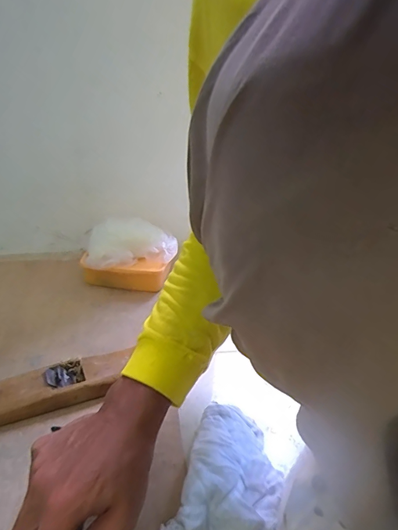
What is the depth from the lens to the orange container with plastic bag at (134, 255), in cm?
71.5
